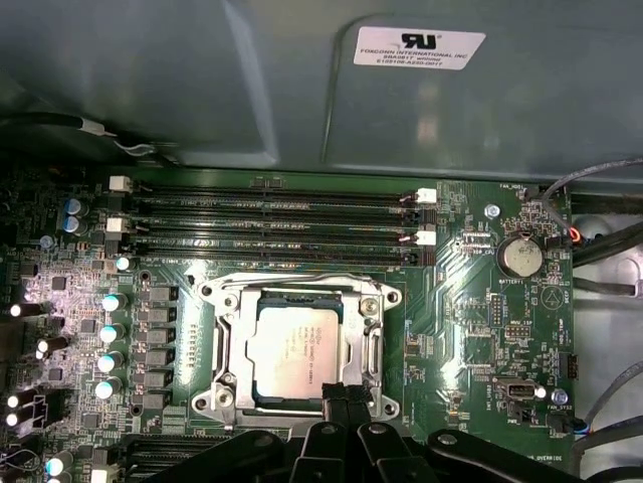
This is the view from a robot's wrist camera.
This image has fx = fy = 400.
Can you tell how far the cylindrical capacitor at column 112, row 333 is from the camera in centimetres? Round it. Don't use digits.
Nineteen centimetres
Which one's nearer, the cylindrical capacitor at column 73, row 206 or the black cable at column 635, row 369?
The black cable
